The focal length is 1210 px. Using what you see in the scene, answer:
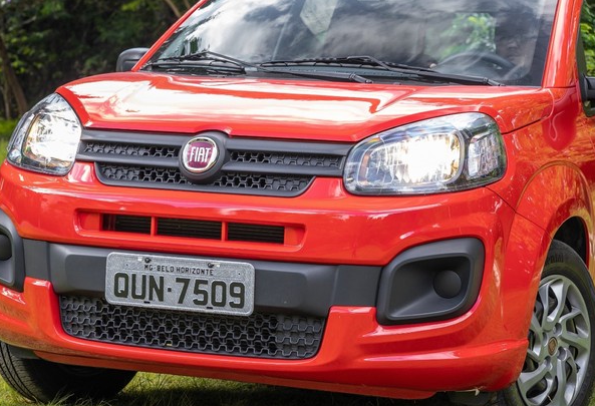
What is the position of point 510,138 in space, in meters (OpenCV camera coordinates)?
(0.64, -0.19, 3.61)

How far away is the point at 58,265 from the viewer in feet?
11.8

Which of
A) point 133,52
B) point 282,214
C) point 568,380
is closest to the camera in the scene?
point 282,214

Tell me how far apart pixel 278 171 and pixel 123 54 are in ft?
5.59

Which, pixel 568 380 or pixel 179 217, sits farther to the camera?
pixel 568 380

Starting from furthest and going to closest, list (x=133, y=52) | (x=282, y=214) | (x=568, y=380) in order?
(x=133, y=52), (x=568, y=380), (x=282, y=214)

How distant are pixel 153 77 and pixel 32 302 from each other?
36.3 inches

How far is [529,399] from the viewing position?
3.95m

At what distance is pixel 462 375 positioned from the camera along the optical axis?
136 inches

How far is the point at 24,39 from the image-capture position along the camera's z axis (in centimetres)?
2607

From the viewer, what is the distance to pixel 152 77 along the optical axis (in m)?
4.15

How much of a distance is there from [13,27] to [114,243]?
18687 millimetres

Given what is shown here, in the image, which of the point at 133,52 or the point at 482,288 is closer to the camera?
the point at 482,288

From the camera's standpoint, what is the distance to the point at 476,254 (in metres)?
3.37

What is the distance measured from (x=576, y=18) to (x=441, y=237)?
1.54 m

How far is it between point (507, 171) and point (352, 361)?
0.72 m

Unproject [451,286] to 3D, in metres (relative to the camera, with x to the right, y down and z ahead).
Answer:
(0.43, 0.23, 3.38)

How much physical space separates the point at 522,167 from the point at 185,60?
1.50m

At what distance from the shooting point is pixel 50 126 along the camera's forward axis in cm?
381

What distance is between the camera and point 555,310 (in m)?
3.94

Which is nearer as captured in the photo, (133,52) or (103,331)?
(103,331)

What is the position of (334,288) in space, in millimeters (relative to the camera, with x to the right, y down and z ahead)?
(103, 236, 3350)

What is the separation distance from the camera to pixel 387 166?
11.2 ft
